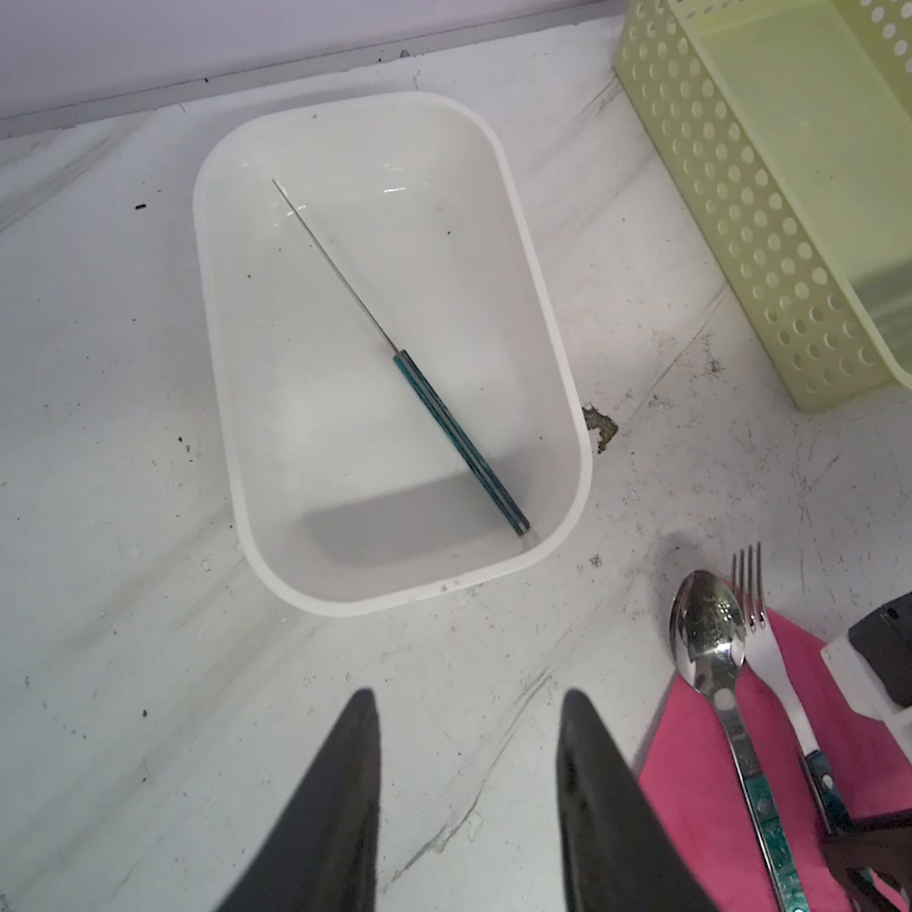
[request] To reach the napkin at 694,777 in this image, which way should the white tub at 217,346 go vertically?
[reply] down
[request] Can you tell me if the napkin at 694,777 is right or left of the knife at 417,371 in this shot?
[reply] right
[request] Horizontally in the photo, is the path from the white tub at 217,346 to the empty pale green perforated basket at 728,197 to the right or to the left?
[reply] right
